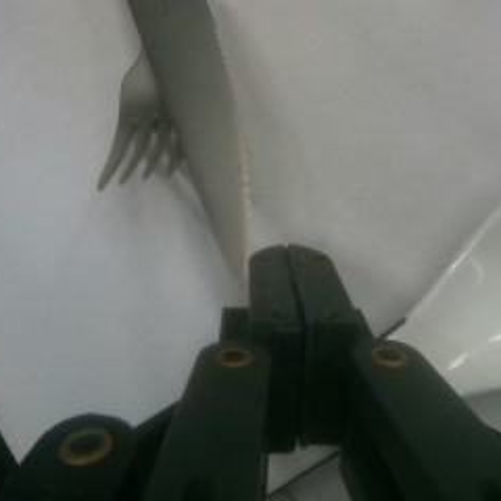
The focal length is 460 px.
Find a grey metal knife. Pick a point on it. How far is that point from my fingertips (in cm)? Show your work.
Where the fingertips would meet: pixel (281, 277), depth ≈ 11.2 cm
Grey metal knife: pixel (174, 21), depth ≈ 12.2 cm
Ahead = object depth − fingertip depth = 12.2 − 11.2 = 1.0 cm
Right of the fingertips ≈ -2.8 cm
Down from the fingertips ≈ -6.8 cm
Total distance = √(ahead² + right² + down²) = √(1.0² + (-2.8)² + (-6.8)²) = 7.4 cm
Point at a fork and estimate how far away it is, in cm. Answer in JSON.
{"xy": [142, 120], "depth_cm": 12.8}
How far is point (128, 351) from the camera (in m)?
0.115
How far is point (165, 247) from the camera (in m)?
0.122
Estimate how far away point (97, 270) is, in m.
0.123
